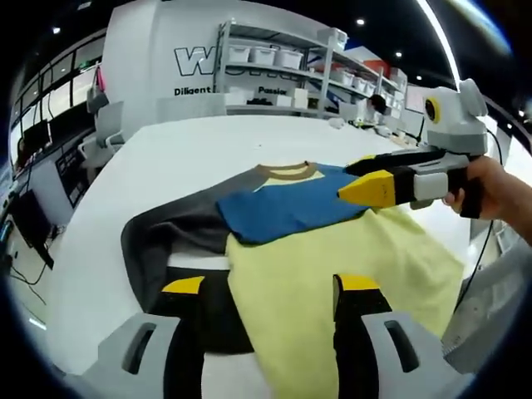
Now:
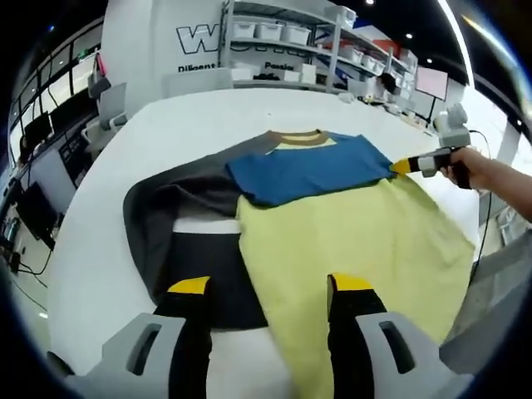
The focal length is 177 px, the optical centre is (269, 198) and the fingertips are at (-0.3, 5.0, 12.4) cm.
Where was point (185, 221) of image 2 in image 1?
[179, 256]
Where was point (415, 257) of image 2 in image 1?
[399, 284]
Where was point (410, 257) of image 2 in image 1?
[394, 285]
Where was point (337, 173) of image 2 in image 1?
[324, 208]
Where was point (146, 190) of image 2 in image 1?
[142, 227]
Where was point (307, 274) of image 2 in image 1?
[292, 308]
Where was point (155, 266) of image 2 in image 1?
[152, 298]
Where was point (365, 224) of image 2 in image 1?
[349, 258]
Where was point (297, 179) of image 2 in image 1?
[283, 216]
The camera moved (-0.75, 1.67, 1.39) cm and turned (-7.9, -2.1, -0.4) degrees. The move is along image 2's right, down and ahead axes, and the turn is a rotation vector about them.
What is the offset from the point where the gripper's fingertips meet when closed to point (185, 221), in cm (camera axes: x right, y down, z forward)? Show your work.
Same point in image 1: (179, 256)
Lens distortion: too large to triangulate
Depth by eye ≈ 17.2 cm
Right of the camera ≈ -9.0 cm
Down from the camera ≈ 2.4 cm
Offset = (right, down, depth) - fingertips = (-9.0, 2.4, 17.2) - (-0.3, 5.0, 12.4) = (-8.7, -2.6, 4.8) cm
Would the fingertips close on that exact spot? no
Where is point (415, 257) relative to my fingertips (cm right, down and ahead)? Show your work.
Same point in image 1: (399, 284)
Lens distortion: too large to triangulate
Depth by eye ≈ 14.7 cm
Right of the camera ≈ 17.2 cm
Down from the camera ≈ 6.9 cm
Offset = (right, down, depth) - fingertips = (17.2, 6.9, 14.7) - (-0.3, 5.0, 12.4) = (17.5, 1.9, 2.3) cm
Would the fingertips close on that exact spot? no
